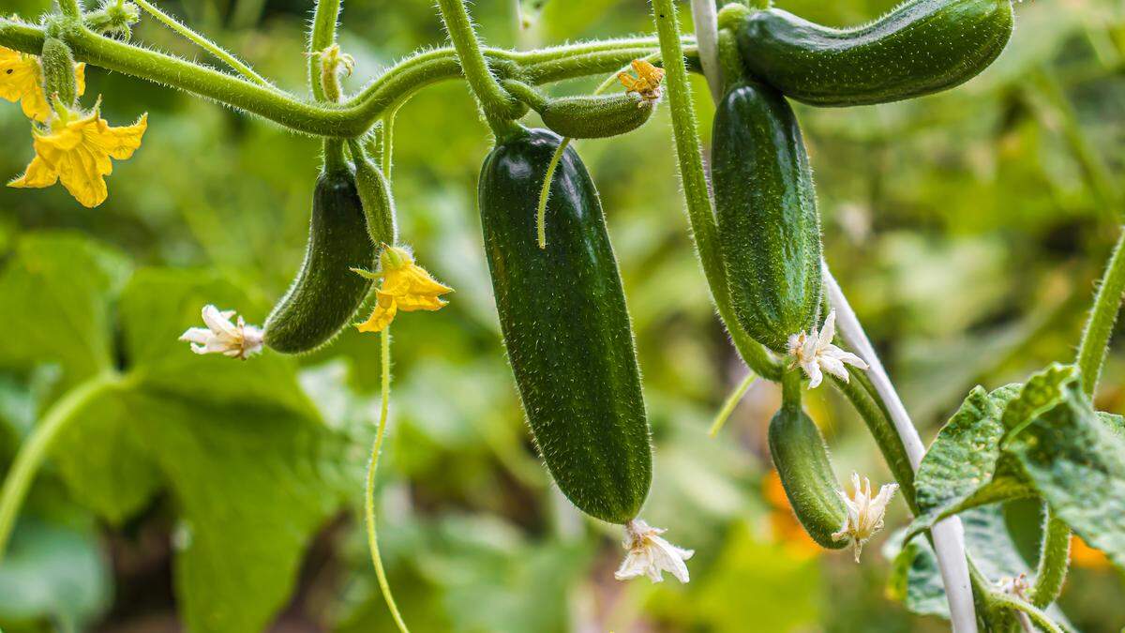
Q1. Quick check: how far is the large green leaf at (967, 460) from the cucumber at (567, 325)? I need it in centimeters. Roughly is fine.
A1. 12 centimeters

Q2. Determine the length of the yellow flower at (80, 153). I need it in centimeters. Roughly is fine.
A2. 4 centimeters

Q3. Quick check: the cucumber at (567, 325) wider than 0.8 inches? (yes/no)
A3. yes

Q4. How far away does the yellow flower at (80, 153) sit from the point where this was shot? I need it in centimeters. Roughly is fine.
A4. 44 centimeters

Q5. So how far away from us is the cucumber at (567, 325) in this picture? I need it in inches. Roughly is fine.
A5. 18 inches

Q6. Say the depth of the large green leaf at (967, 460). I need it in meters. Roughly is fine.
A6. 0.47 meters

